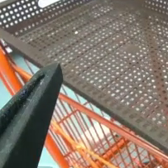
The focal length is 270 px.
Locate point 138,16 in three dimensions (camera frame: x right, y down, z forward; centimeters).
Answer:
(12.5, -15.4, 61.0)

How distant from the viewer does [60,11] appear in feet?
2.208

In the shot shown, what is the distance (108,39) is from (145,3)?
0.476ft

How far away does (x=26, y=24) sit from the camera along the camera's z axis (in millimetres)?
640

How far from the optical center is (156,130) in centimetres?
29.4

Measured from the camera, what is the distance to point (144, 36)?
55.3 centimetres

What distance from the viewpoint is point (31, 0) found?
634 mm

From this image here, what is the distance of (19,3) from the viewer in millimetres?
623

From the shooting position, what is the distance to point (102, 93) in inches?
13.85

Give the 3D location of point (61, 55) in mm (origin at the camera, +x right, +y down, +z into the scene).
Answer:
(-40, -55, 552)

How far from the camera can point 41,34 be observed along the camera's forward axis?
24.62 inches

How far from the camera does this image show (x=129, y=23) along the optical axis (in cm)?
59.9

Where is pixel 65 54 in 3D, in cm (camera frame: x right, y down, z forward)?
(-3.3, -5.9, 55.6)
